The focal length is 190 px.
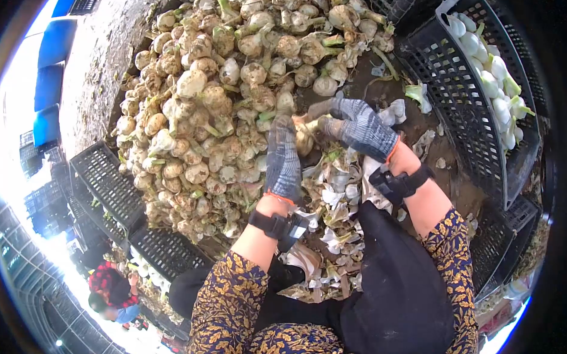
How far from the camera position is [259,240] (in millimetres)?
254

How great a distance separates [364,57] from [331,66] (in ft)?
0.375

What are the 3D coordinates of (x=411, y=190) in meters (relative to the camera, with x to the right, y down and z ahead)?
(0.180, 0.020, 0.215)

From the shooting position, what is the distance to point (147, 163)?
0.383 metres

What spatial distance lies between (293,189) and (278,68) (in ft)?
0.786

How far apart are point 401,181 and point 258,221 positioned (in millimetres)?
216

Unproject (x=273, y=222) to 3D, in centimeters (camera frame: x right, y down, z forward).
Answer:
(-1.5, 6.7, 26.6)

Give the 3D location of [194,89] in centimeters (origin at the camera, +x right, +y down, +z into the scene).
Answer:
(-16.3, -16.5, 28.9)

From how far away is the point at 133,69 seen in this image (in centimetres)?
41.6

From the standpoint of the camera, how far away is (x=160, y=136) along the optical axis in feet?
1.053

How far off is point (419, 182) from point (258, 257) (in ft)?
0.826

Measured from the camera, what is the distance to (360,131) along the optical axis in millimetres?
217

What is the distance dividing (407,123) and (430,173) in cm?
24.3

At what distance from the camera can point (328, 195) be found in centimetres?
44.7

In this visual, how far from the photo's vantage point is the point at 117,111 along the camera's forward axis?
500 mm

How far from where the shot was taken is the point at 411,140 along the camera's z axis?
1.274ft

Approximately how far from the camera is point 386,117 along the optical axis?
0.362 meters

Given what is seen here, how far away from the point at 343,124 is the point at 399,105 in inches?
9.95
